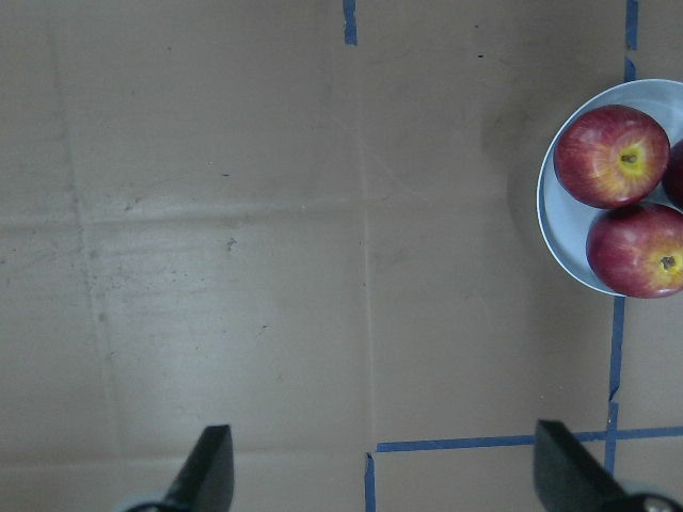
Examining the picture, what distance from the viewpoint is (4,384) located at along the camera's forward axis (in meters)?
0.467

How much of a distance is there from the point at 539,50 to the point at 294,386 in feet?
1.206

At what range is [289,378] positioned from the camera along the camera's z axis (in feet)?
1.535

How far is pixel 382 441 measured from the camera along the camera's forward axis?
0.480m

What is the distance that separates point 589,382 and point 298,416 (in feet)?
0.917

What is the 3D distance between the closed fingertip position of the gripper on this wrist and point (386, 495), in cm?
37.8

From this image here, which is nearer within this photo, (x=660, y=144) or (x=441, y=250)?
(x=660, y=144)

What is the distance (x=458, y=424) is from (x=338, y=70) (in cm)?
34.3

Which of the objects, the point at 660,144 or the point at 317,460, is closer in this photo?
the point at 660,144

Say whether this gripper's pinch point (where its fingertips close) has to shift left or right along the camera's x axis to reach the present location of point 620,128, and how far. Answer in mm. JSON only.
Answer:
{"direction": "right", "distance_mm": 190}

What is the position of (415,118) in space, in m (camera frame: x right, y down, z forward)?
(0.062, -0.119, 0.424)

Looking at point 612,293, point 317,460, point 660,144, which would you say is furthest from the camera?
point 317,460

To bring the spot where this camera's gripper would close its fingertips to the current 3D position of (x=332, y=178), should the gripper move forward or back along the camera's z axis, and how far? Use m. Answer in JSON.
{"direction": "forward", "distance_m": 0.273}

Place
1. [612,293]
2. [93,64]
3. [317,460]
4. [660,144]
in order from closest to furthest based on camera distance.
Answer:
[660,144], [93,64], [612,293], [317,460]

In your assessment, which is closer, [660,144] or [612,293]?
[660,144]

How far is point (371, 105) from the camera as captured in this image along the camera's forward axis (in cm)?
42.2

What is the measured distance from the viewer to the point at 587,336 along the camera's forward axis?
0.462 m

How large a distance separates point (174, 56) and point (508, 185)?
0.306m

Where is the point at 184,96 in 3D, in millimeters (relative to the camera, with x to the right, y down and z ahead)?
(-135, -137, 420)

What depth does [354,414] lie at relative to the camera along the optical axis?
475 millimetres

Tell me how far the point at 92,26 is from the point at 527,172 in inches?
15.29

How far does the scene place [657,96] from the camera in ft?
1.348

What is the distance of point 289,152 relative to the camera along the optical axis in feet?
1.407

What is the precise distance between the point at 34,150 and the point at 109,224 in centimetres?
8.8

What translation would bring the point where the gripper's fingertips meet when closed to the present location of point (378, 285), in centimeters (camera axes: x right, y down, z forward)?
(2.0, -3.2, 29.1)

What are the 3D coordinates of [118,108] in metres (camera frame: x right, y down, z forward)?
(-0.191, -0.127, 0.422)

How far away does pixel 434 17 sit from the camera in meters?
0.409
